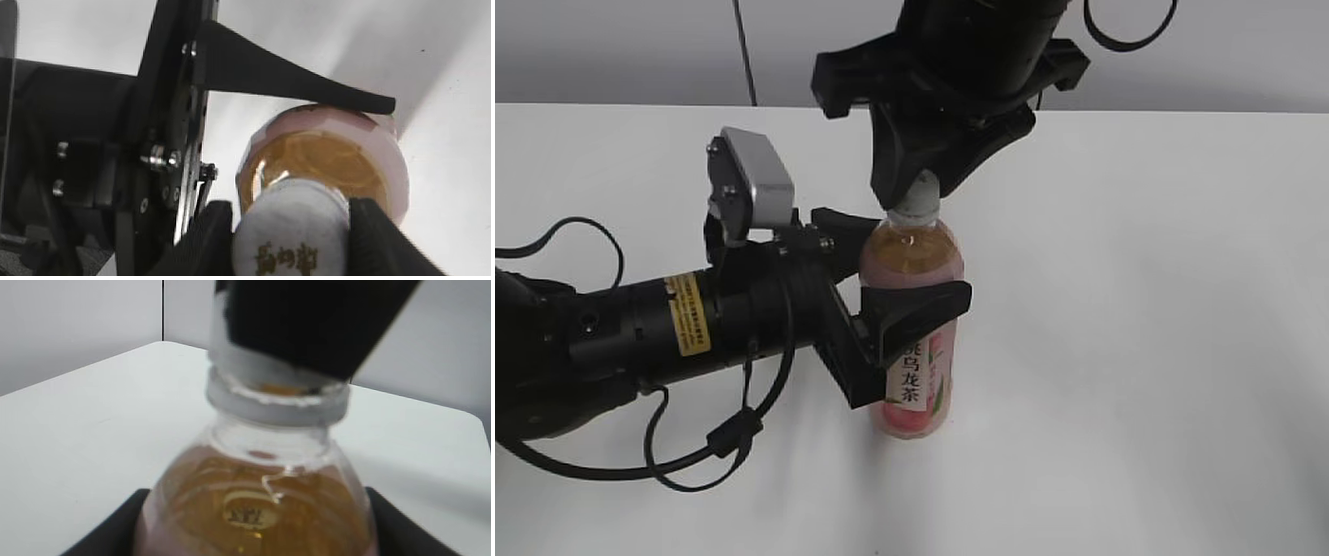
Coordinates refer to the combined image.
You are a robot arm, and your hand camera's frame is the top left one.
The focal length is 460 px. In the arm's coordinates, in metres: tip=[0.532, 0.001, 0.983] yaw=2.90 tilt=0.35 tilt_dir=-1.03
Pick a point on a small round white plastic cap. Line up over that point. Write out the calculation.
Small round white plastic cap: pixel (289, 258)
Where the gripper would land: (292, 236)
Error right in the image ≈ 0.002 m
Error up in the image ≈ 0.000 m
Image right, in the arm's axes = (cos(yaw), sin(yaw)) = (cos(2.90), sin(2.90)) = (-0.971, 0.239)
Image up, in the arm's axes = (-sin(yaw), cos(yaw)) = (-0.239, -0.971)
Move = error right × image right + error up × image up = 0.002 × (-0.971, 0.239) + 0.000 × (-0.239, -0.971) = (-0.002, 0.000) m
New position = tip + move = (0.532, 0.001) + (-0.002, 0.000) = (0.530, 0.001) m
Distance to move = √((-0.002)² + 0.000²) = 0.002 m
Already lined up (within 0.02 m)? 0.002 < 0.02, so yes
